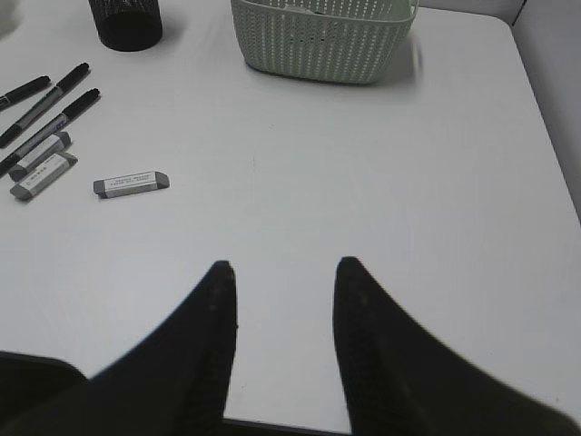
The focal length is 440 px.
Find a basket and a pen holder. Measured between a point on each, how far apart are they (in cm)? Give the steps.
Basket: pixel (322, 35), depth ≈ 44.9 cm
Pen holder: pixel (126, 22), depth ≈ 49.3 cm
Difference in the image plane ≈ 21.5 cm
Depth difference = 49.3 - 44.9 = 4.4 cm
Straight-line distance = √(difference in the image plane² + depth difference²) = √(21.5² + 4.4²) = 21.9 cm
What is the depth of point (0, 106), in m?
0.436
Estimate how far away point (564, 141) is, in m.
0.484
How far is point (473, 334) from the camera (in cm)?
33.6
